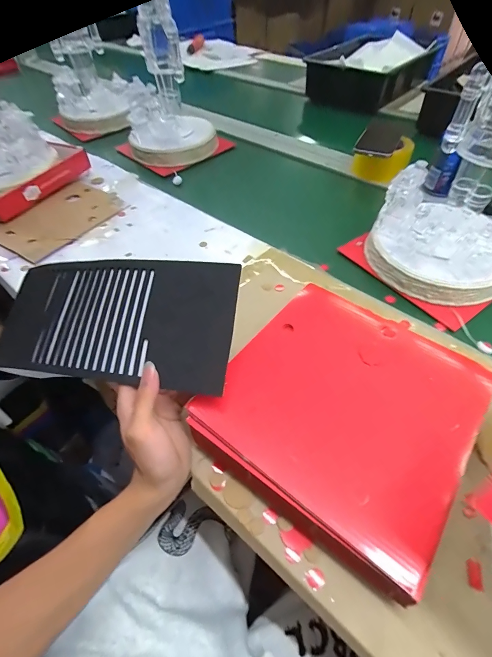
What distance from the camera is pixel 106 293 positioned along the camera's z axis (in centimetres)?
34.3

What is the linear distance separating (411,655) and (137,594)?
0.30 metres

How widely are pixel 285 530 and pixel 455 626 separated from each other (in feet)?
0.46

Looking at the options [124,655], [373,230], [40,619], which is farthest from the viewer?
[373,230]

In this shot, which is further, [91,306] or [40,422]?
[40,422]

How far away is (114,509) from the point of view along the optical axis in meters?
0.29

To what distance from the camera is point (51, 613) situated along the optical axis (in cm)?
27.1

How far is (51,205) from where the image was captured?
678 mm

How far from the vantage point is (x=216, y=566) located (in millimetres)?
454

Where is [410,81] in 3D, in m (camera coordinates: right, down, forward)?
(0.507, -0.758, 1.018)

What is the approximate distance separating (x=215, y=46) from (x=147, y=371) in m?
1.69

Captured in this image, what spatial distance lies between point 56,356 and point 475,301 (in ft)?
1.76

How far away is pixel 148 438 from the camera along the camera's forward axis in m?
0.28

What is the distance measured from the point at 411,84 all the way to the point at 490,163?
85.1 centimetres

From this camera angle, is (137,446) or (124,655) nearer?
(137,446)

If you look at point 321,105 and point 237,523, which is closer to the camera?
point 237,523

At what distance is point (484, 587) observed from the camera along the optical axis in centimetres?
26.2

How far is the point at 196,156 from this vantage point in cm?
80.0

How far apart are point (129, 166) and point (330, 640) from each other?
3.636ft

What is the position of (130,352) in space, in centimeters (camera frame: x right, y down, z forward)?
(-11.0, 2.3, 31.7)

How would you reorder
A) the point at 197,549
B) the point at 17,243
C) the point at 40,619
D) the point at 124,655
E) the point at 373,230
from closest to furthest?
the point at 40,619 < the point at 124,655 < the point at 197,549 < the point at 373,230 < the point at 17,243

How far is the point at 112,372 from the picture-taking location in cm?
31.8

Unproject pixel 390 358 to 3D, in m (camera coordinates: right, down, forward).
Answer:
(0.160, 0.034, 0.363)
